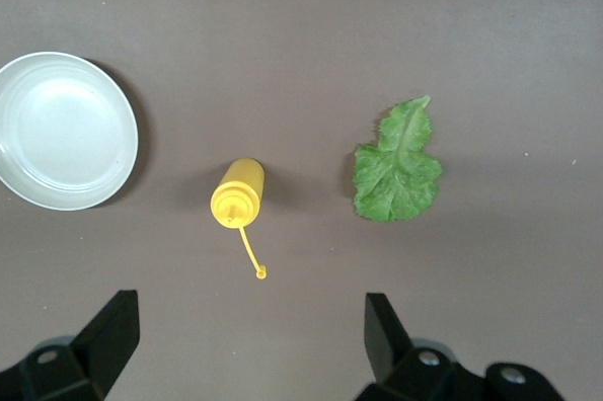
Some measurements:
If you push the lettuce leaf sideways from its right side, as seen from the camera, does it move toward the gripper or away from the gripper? Toward the gripper
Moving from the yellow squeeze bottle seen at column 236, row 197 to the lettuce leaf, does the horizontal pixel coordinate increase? Yes
